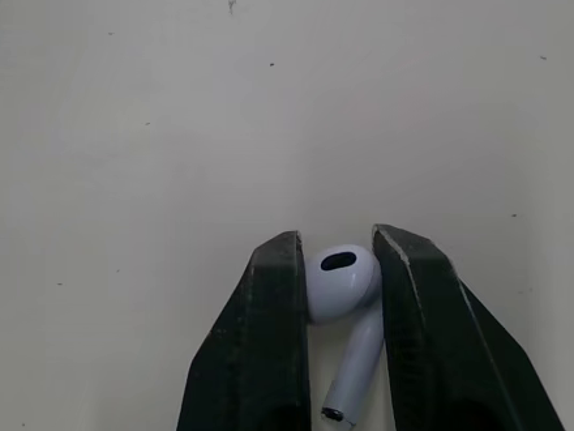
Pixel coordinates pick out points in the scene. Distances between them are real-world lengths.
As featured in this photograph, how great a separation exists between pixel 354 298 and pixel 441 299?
0.73 inches

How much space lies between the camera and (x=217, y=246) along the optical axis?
4.09 inches

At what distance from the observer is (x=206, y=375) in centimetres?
6.7

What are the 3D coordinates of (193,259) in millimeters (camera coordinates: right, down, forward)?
(-19, 9, 104)

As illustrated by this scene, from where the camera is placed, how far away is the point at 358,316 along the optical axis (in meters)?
0.096

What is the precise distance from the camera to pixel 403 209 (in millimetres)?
102

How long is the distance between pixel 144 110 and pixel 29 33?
0.096 ft

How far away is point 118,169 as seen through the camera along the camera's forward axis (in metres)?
0.106

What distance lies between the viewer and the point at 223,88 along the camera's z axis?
107 millimetres

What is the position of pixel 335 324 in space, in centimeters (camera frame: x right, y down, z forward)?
(1.0, 2.1, 10.2)

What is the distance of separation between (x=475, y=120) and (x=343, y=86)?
0.028m

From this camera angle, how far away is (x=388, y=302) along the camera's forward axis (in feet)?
0.284

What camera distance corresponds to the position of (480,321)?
0.071 metres

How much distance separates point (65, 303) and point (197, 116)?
0.153 ft

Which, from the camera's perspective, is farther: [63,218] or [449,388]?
[63,218]

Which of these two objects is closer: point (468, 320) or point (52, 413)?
point (468, 320)

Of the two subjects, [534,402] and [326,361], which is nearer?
[534,402]

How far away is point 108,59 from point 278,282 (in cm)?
6.5

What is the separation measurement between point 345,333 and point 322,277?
0.019 metres

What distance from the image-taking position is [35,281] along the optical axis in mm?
105

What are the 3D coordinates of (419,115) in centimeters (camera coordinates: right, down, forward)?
(2.7, -2.1, 10.4)
